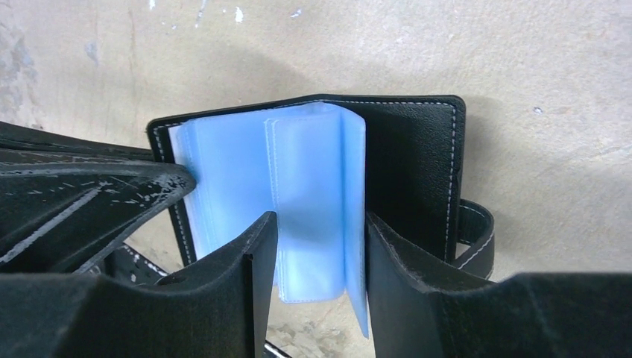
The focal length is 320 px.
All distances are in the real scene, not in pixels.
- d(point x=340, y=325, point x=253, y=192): 12.1 cm
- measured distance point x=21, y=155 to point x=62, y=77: 22.6 cm
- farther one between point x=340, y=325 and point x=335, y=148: point x=340, y=325
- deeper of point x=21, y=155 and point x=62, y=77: point x=62, y=77
